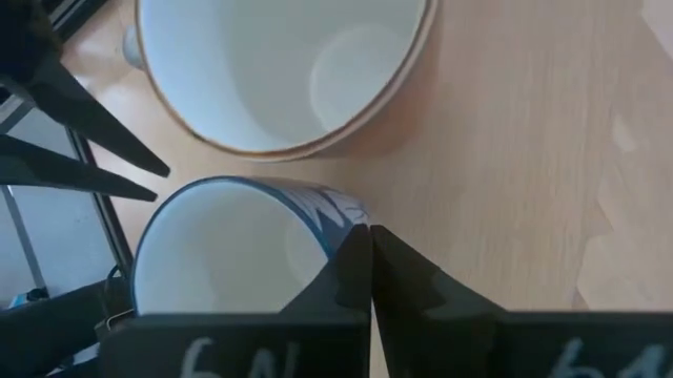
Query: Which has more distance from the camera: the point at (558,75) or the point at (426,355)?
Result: The point at (558,75).
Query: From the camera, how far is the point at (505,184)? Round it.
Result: 18 centimetres.
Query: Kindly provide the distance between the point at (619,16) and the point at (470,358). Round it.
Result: 20 centimetres.
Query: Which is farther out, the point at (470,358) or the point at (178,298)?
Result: The point at (178,298).
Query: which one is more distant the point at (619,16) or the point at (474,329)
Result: The point at (619,16).
